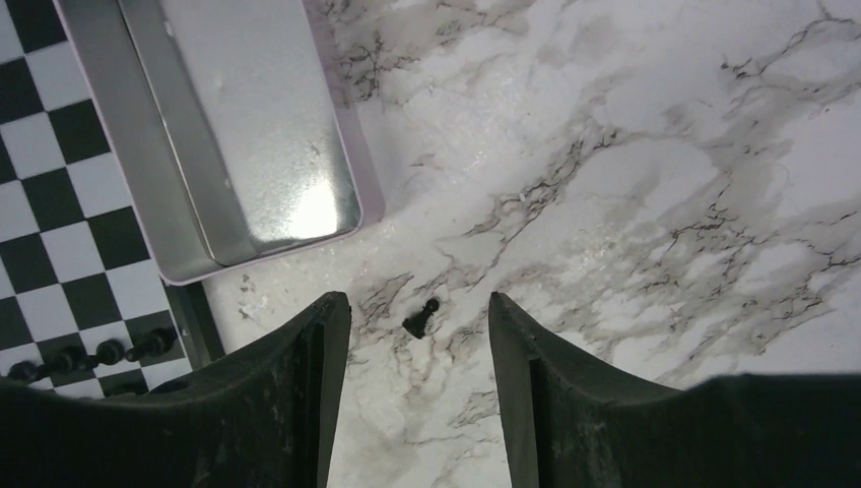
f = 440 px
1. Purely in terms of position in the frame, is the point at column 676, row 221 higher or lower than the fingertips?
higher
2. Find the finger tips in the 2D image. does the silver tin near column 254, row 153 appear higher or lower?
higher
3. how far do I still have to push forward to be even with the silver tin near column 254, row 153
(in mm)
127mm
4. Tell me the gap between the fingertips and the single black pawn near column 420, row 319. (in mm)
122mm
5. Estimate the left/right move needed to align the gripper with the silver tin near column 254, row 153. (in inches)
3.9in to the left
